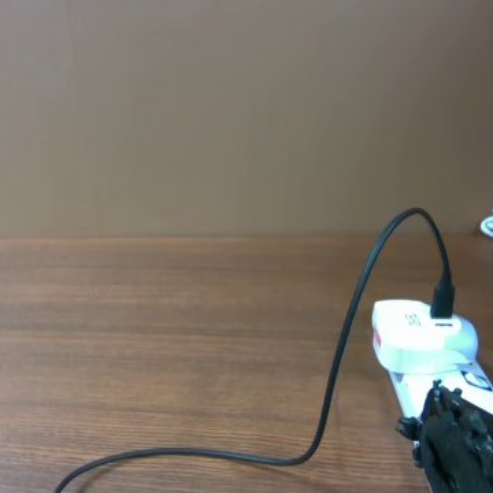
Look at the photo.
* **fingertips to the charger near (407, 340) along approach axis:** 7.7 inches
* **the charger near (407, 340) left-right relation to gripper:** right
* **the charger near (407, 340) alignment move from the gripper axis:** 5.7 inches right; 5.0 inches down
